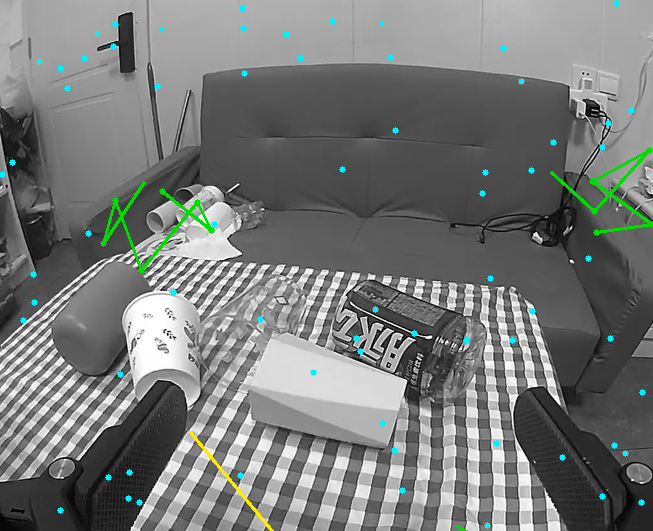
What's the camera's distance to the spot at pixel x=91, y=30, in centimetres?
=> 126 centimeters
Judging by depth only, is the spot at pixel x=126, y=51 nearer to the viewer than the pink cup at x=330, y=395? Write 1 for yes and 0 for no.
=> 0
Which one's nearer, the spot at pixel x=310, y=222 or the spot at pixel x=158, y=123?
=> The spot at pixel x=310, y=222
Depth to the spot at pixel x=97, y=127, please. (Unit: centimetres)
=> 148 centimeters
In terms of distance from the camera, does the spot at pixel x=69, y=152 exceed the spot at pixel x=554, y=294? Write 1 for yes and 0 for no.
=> 1
